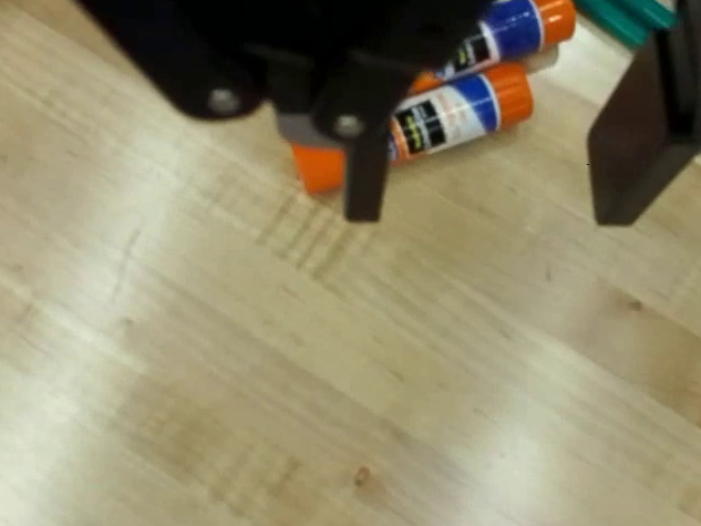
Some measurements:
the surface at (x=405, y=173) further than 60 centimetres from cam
no
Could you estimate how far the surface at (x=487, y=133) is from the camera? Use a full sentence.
The surface at (x=487, y=133) lies at roughly 28.5 centimetres from the camera.
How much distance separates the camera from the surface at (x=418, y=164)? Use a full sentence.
The estimated depth of the surface at (x=418, y=164) from the camera is 28.8 centimetres.
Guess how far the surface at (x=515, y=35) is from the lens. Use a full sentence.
The distance from the camera to the surface at (x=515, y=35) is 26.9 centimetres.
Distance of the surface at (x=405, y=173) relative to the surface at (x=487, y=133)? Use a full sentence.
The distance separating the surface at (x=487, y=133) and the surface at (x=405, y=173) is roughly 3.1 centimetres.
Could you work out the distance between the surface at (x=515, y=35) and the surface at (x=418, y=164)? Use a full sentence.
The direct distance between the surface at (x=515, y=35) and the surface at (x=418, y=164) works out to 5.3 centimetres.
